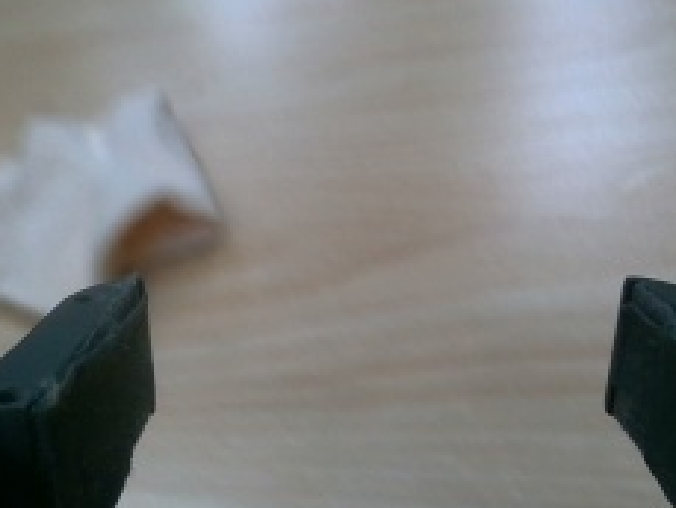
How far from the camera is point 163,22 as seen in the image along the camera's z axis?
34.3 centimetres

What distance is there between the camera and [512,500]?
0.126 meters

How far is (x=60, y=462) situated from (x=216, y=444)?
87mm

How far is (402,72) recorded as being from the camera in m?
0.251

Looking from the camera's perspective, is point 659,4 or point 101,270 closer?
point 101,270

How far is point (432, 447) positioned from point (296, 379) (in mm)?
38

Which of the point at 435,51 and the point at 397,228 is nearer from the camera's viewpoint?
the point at 397,228

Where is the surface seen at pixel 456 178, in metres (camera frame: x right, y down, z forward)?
(0.036, -0.023, 0.198)

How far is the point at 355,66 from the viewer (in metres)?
0.263

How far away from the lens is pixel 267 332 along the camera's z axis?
17.1 centimetres

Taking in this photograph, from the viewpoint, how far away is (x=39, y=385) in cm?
6.6

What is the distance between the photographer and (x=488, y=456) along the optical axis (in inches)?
5.25

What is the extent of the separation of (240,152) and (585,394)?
0.487 ft

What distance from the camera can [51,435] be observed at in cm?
6.4

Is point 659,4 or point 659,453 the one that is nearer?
point 659,453

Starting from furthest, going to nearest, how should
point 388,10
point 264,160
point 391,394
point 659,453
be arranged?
point 388,10, point 264,160, point 391,394, point 659,453

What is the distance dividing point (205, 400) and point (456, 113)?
129 millimetres

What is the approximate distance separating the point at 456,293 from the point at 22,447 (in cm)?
12.1

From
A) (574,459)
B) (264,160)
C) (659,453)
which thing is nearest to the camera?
(659,453)

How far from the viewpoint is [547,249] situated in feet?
0.558

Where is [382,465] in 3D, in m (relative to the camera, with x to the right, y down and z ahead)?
(0.010, 0.046, 0.137)

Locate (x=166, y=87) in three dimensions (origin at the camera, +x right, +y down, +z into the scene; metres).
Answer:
(-0.076, -0.074, 0.287)

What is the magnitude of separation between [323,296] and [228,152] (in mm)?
87
